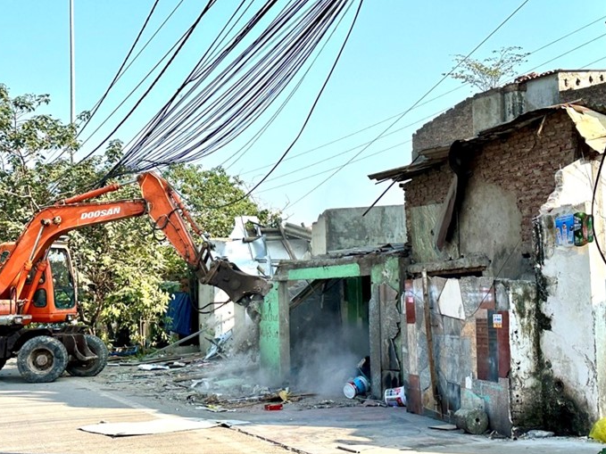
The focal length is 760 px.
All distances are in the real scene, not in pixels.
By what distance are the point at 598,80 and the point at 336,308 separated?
360 inches

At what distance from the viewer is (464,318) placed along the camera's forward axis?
11.6 m

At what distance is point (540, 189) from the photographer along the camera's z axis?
12020 millimetres

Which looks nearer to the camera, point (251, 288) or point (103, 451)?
point (103, 451)

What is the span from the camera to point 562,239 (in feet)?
35.1

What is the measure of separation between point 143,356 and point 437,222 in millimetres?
14672

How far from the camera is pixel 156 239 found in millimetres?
26974

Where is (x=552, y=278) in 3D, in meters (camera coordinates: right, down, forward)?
(3.51, 0.73, 10.81)

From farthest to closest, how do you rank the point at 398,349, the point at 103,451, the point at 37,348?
the point at 37,348 → the point at 398,349 → the point at 103,451

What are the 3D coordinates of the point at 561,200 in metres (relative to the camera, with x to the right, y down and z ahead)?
(3.68, -0.38, 10.96)

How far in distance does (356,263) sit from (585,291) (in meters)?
6.13

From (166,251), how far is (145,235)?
11.3 feet

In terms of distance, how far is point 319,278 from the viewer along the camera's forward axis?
55.7 feet

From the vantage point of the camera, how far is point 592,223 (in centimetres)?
1038

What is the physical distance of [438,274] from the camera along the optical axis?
13.8 m

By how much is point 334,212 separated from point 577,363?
38.2 feet

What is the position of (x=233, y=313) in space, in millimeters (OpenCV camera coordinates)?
(-2302, 2861, 25039)

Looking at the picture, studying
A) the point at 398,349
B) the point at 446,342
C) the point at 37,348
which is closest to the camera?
the point at 446,342

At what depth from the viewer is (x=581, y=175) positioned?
1117 centimetres

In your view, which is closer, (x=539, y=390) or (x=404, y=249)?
(x=539, y=390)

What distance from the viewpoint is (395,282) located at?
1501 cm

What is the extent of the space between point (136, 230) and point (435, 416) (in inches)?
657
